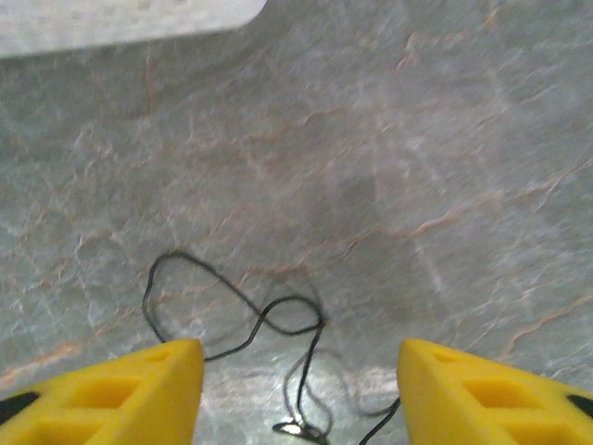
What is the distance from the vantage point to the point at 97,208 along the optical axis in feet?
0.516

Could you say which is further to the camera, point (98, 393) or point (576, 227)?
point (576, 227)

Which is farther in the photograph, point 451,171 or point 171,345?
point 451,171

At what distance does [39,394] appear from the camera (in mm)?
64

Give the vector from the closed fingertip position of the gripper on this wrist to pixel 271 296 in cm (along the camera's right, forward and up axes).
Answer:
(-1.2, 5.8, 0.3)

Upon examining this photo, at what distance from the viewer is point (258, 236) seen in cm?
15.0

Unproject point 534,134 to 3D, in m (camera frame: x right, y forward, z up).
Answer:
(0.089, 0.136, 0.032)

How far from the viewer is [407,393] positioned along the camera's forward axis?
0.086 metres

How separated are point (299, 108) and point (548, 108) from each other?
0.094 meters

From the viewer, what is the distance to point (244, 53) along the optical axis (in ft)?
0.480

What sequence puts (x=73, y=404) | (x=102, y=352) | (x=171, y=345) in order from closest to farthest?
(x=73, y=404) → (x=171, y=345) → (x=102, y=352)

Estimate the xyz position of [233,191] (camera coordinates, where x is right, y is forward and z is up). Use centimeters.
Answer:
(-2.7, 15.0, 1.2)

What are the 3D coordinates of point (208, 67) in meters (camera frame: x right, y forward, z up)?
(-0.038, 0.148, 0.063)

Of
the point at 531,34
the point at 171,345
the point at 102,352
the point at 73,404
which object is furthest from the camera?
the point at 102,352

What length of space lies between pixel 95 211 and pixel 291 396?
11.6 cm

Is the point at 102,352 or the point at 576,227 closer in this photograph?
the point at 576,227

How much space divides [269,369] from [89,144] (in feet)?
0.407

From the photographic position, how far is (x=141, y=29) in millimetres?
143

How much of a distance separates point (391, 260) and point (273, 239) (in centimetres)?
4.8

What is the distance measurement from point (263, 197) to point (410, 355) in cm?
8.7

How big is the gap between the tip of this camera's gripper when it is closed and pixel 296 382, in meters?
0.068

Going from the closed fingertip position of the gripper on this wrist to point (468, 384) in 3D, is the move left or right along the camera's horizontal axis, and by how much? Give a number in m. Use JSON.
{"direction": "right", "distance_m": 0.032}

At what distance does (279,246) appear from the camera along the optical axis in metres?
0.149

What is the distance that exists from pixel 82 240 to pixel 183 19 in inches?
4.04

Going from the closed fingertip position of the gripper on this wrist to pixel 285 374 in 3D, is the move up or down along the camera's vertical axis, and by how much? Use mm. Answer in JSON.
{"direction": "down", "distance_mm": 30}

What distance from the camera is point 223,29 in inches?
5.68

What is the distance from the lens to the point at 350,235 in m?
0.146
